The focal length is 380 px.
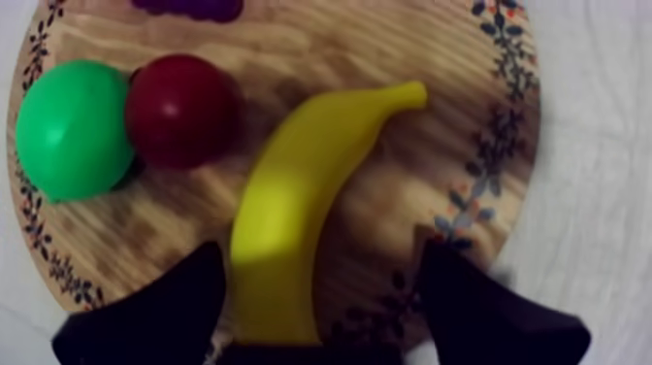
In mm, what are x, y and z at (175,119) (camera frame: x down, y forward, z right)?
(-23, 124, -58)

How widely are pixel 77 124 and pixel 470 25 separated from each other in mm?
165

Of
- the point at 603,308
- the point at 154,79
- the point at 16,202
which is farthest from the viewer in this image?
the point at 16,202

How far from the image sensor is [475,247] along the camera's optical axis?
0.472 feet

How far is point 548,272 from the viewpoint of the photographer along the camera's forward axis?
15.1 cm

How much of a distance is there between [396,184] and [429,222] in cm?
2.0

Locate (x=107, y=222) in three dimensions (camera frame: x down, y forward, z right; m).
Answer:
(0.021, 0.172, -0.121)

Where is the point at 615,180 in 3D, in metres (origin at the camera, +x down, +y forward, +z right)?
(-0.002, 0.148, 0.136)

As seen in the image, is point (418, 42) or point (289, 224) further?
point (418, 42)

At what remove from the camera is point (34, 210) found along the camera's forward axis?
175 millimetres

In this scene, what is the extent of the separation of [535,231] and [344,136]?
0.096 meters

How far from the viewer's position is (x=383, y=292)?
0.149 metres

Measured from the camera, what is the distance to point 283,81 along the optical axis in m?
0.161

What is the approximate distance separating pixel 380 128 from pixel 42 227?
0.662ft

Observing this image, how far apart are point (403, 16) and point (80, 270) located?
0.211 metres

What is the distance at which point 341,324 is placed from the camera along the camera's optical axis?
15.1cm

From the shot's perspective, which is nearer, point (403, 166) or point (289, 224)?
point (289, 224)

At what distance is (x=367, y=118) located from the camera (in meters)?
0.137

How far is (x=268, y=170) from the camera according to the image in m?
0.127

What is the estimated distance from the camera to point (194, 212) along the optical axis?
0.547 feet

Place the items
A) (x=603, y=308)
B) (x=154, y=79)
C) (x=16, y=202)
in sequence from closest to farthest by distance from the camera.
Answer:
(x=154, y=79), (x=603, y=308), (x=16, y=202)

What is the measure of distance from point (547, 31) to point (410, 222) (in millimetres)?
115

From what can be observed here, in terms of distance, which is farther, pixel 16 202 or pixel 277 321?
pixel 16 202
